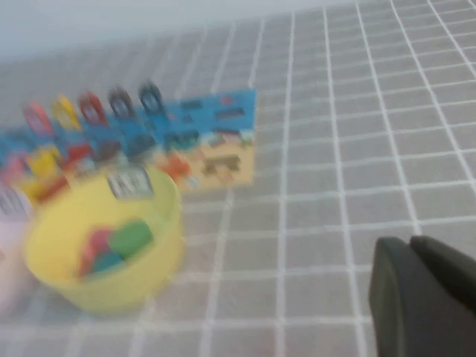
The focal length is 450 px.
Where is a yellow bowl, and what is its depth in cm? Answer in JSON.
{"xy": [63, 223], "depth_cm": 37.2}
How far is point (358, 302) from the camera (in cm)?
28.0
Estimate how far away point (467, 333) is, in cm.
6.9
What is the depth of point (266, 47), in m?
0.624
